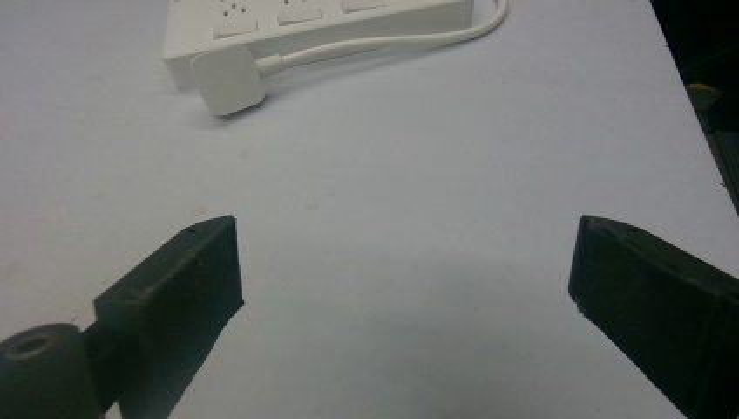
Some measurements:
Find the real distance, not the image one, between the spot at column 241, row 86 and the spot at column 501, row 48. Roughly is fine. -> 0.18 m
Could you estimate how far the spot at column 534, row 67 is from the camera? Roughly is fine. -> 0.25 m
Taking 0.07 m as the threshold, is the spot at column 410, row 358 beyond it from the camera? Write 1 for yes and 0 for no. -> 1
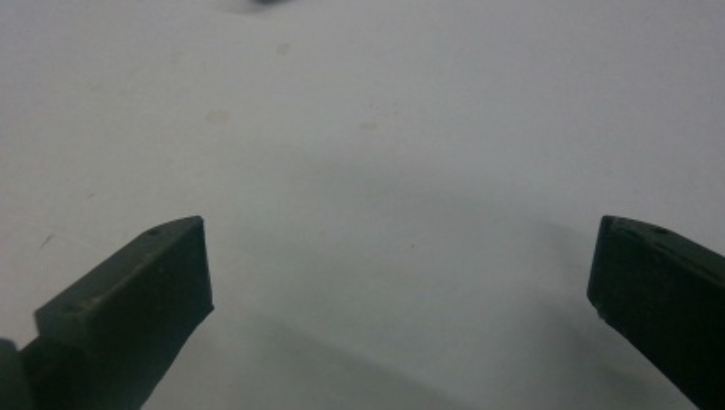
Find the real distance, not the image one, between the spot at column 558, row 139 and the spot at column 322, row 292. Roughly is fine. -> 0.09 m
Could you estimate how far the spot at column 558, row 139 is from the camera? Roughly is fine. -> 0.13 m
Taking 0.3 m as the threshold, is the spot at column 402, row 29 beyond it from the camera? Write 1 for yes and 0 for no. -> 0
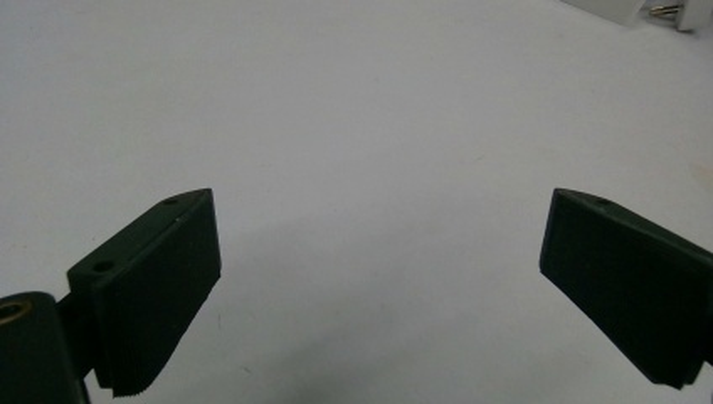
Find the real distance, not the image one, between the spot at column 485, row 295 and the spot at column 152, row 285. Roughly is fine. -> 0.13 m
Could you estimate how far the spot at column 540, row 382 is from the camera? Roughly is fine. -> 0.13 m
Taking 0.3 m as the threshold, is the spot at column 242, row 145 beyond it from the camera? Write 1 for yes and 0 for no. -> 0
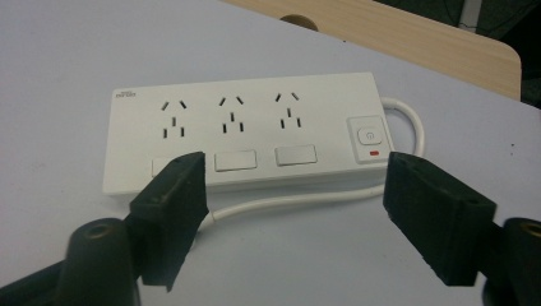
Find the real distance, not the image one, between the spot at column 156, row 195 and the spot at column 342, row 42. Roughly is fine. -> 0.26 m
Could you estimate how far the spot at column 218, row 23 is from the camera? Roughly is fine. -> 0.28 m
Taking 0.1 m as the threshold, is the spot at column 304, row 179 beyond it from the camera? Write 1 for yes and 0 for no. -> 1
